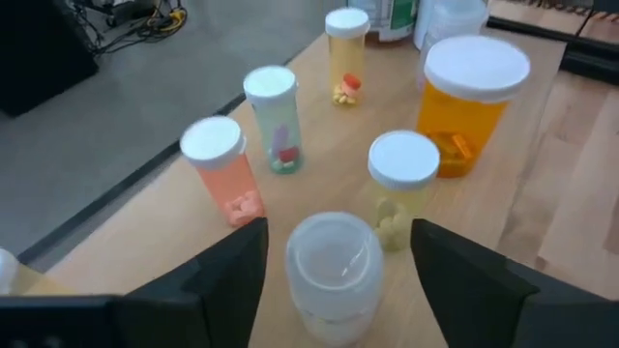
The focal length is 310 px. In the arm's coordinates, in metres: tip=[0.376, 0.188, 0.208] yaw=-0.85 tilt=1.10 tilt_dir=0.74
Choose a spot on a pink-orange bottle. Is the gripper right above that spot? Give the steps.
Pink-orange bottle: at (221, 169)
Where the gripper would land: (340, 294)
Error right in the picture ≈ -0.051 m
Error up in the picture ≈ 0.036 m
Picture right, in the arm's axes = (cos(yaw), sin(yaw)) = (cos(-0.85), sin(-0.85)) = (0.660, -0.751)
Picture up, in the arm's axes = (-sin(yaw), cos(yaw)) = (0.751, 0.660)
Move = error right × picture right + error up × picture up = -0.051 × (0.660, -0.751) + 0.036 × (0.751, 0.660) = (-0.007, 0.062) m
Target = tip + move = (0.376, 0.188) + (-0.007, 0.062) = (0.369, 0.250) m
Distance to move = √((-0.007)² + 0.062²) = 0.062 m
Lined up (within 0.02 m)? 0.062 ≥ 0.02, so no
